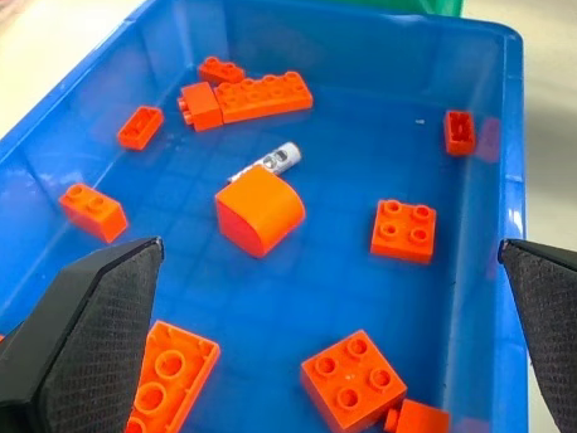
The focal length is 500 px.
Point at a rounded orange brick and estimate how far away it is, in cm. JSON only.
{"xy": [260, 213], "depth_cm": 23.9}
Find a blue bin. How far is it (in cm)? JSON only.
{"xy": [508, 174], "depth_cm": 20.5}
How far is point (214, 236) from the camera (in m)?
0.260
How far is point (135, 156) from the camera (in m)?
0.300
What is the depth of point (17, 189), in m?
0.230
